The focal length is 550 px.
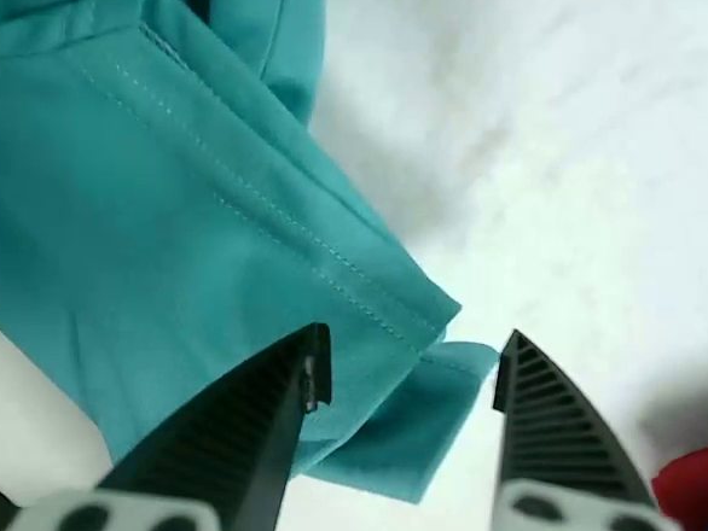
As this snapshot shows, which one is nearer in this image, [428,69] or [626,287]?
[428,69]

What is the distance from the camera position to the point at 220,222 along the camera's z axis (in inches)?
6.19

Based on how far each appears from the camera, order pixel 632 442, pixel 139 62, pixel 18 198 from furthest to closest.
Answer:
pixel 632 442, pixel 18 198, pixel 139 62

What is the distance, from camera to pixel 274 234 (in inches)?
6.11

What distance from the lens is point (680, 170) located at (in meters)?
0.151

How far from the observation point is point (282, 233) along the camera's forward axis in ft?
0.506

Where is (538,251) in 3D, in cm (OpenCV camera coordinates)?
(5.6, -0.4, 16.7)

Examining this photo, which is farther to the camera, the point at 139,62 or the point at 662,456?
the point at 662,456

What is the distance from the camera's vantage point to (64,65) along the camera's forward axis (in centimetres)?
14.1

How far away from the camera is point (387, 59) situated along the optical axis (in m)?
0.141

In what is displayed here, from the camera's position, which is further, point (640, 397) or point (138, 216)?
point (640, 397)

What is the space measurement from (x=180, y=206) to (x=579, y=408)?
11.6 centimetres

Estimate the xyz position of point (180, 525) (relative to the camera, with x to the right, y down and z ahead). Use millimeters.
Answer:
(-23, 34, 72)

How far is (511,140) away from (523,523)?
4.10 inches

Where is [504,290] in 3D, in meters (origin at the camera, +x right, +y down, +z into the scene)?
(0.048, 0.008, 0.175)

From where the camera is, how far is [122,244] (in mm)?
167

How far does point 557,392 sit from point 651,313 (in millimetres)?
91

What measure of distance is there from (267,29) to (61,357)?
0.137 m

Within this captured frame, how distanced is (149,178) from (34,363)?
9.3 centimetres

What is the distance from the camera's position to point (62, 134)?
0.497ft

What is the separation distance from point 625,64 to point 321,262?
92mm

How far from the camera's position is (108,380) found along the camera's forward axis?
0.639 ft

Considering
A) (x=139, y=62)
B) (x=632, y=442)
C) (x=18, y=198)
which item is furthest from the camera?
(x=632, y=442)
